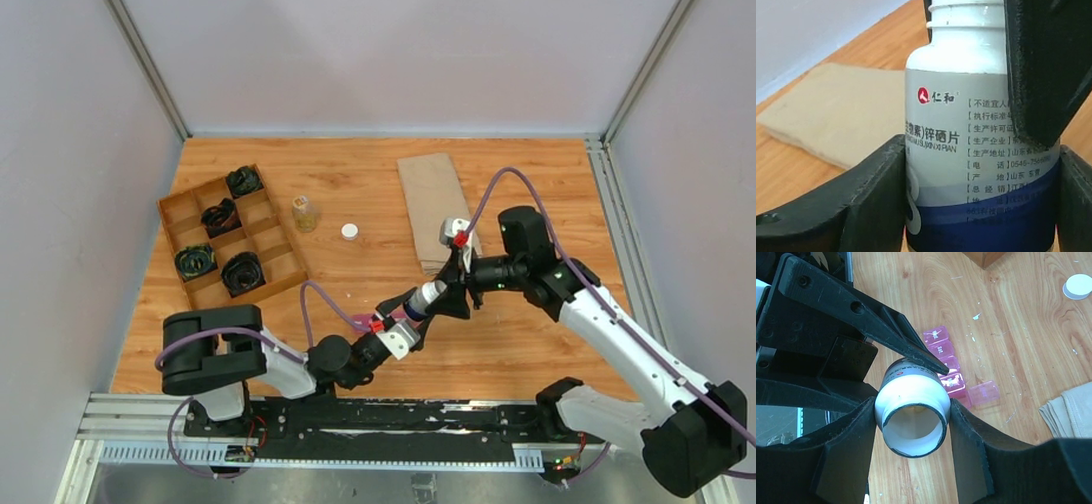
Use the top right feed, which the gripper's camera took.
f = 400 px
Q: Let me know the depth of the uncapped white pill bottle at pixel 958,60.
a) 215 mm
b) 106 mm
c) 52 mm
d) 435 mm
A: b
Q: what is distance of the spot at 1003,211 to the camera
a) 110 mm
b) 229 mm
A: a
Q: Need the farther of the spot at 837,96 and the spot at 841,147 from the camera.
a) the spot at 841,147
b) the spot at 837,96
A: b
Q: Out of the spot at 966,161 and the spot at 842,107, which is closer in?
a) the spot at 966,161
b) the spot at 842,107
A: a
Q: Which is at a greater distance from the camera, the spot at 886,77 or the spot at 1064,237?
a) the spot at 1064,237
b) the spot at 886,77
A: b
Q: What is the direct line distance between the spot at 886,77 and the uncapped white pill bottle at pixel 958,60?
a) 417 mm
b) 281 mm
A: a
